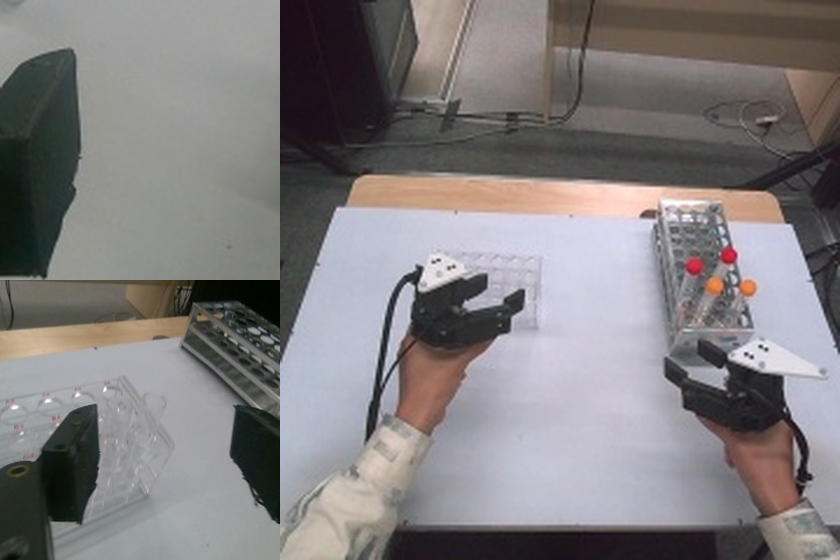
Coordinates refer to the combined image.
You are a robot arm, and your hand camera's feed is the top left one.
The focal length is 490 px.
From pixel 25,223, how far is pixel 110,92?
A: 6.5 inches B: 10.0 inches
A: 6.5 inches

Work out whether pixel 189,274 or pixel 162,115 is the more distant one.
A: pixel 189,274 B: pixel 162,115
B: pixel 162,115

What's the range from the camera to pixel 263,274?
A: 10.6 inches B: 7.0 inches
B: 7.0 inches

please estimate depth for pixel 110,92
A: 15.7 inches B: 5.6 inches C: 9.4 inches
C: 9.4 inches

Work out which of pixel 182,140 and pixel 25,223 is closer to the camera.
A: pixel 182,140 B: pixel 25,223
B: pixel 25,223

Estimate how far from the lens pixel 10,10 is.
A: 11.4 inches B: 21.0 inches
A: 11.4 inches

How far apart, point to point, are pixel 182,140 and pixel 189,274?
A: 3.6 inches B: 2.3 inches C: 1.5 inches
B: 2.3 inches

